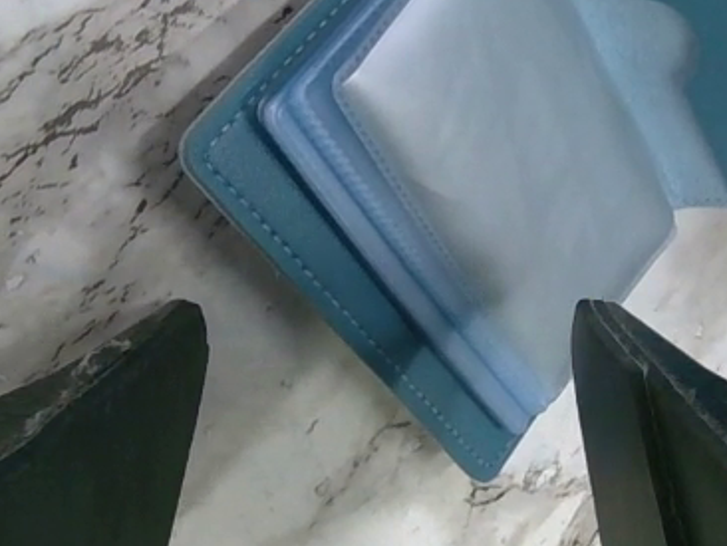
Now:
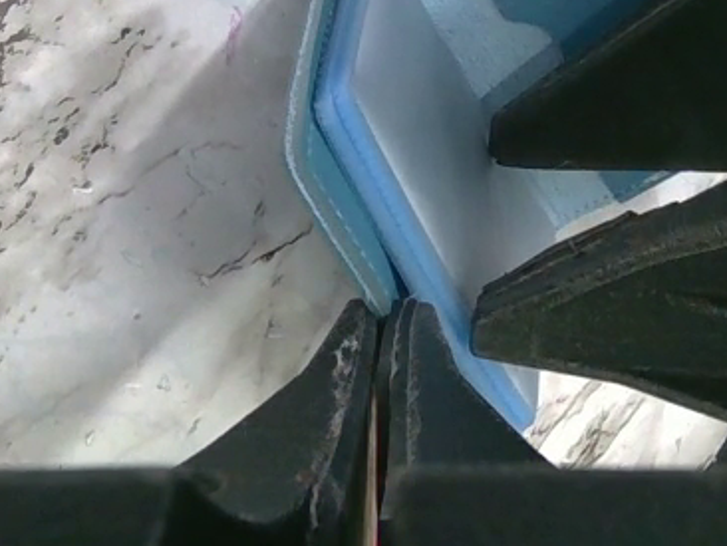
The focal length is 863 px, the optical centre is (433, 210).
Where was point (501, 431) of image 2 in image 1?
on the gripper
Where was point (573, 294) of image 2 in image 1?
moved
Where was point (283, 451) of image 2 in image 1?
on the gripper
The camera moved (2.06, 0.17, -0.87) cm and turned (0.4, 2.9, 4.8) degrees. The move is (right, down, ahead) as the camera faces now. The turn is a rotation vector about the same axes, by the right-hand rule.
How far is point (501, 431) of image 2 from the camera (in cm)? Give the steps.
Same point in image 1: it moves with the camera, so can't triangulate
Depth by eye ≈ 8.8 cm
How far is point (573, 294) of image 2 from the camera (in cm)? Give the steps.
Same point in image 1: it moved, so can't triangulate
Depth by eye ≈ 14.6 cm
